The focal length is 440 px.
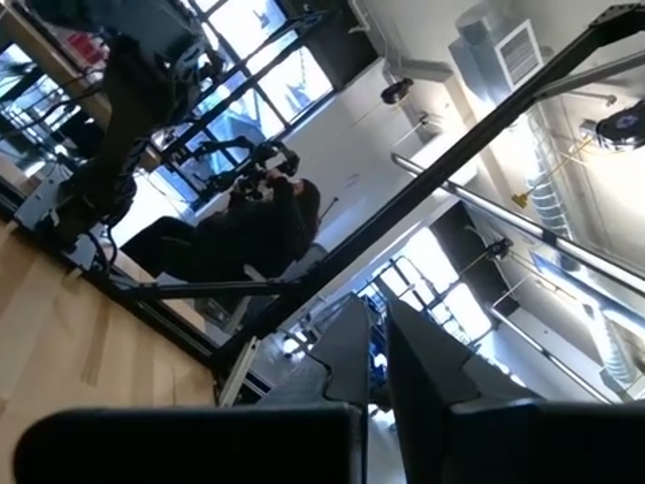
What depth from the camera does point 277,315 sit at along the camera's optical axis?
0.832 metres

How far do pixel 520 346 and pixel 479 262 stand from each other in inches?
43.56

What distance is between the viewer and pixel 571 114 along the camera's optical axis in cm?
309.1

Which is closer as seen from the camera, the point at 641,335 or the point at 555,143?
the point at 555,143

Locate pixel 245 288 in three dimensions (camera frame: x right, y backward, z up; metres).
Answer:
(-0.139, -0.791, -0.084)

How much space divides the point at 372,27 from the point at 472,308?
11.280 feet

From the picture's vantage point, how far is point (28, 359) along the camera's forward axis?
0.482 metres

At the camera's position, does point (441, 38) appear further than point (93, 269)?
Yes

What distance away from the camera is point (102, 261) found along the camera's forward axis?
71.9cm

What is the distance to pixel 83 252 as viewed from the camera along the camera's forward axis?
0.696 metres

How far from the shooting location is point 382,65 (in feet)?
15.846

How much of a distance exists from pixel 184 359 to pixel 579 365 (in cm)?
529.2

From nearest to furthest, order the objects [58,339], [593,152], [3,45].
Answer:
[58,339], [3,45], [593,152]

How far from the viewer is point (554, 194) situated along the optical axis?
336.3 centimetres

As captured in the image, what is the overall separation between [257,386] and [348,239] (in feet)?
1.245

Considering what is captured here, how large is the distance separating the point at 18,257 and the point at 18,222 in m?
0.062

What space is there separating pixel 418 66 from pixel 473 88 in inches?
54.97

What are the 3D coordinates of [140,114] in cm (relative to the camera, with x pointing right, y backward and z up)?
(-19.7, -47.7, 13.7)

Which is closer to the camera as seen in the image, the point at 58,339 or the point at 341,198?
the point at 58,339

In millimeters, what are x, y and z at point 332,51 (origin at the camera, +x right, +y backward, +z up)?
(111, -4674, 2037)

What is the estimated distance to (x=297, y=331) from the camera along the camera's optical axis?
4.763 metres

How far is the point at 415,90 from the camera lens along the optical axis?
15.617 feet

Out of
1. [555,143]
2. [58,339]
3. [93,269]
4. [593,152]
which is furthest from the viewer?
[555,143]
